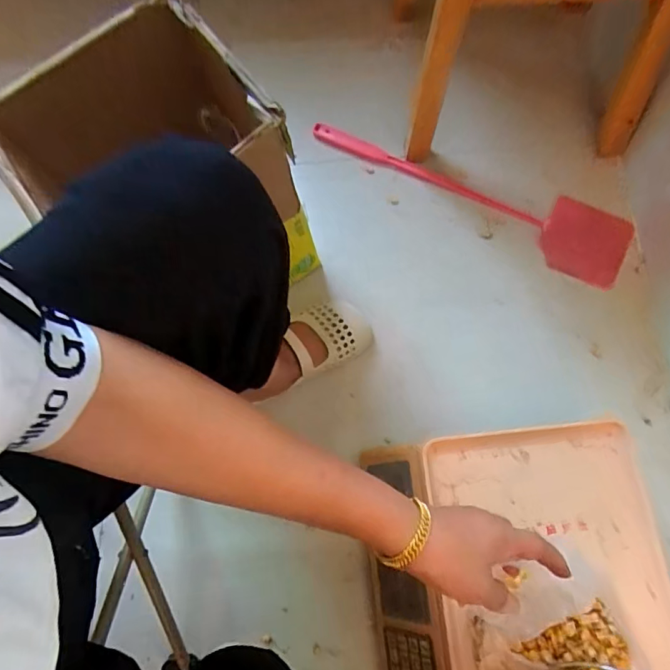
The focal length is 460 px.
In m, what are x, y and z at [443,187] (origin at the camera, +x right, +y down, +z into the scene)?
(0.181, -0.242, 0.761)

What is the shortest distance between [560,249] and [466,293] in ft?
0.547

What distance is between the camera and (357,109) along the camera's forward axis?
109.8 centimetres

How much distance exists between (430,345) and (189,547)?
42.6 cm

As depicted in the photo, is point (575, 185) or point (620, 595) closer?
point (620, 595)

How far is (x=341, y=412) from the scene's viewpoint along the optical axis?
650 millimetres

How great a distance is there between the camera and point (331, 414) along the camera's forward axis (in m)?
0.645

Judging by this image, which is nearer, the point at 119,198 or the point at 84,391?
the point at 84,391

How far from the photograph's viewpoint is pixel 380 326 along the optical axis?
687 mm

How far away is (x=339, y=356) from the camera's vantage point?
64.7cm

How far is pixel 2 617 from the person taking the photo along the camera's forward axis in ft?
0.728

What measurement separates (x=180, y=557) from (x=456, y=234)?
0.603 m

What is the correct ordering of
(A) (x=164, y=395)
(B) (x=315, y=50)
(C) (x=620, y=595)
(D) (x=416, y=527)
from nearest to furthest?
(A) (x=164, y=395), (D) (x=416, y=527), (C) (x=620, y=595), (B) (x=315, y=50)

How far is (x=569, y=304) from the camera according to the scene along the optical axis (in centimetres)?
65.3

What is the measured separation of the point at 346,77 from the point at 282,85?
15.9cm

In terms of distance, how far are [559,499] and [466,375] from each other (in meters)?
0.221

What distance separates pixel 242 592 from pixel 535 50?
102.6 centimetres

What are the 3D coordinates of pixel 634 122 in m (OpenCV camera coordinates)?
(0.463, -0.328, 0.701)

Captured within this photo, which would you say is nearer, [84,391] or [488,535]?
[84,391]

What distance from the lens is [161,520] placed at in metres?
0.590

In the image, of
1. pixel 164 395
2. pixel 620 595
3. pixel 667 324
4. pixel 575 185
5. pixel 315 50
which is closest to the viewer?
pixel 164 395

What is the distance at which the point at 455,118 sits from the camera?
2.334 feet

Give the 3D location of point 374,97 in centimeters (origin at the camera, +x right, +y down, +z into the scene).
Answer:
(9.1, -53.4, 105.0)
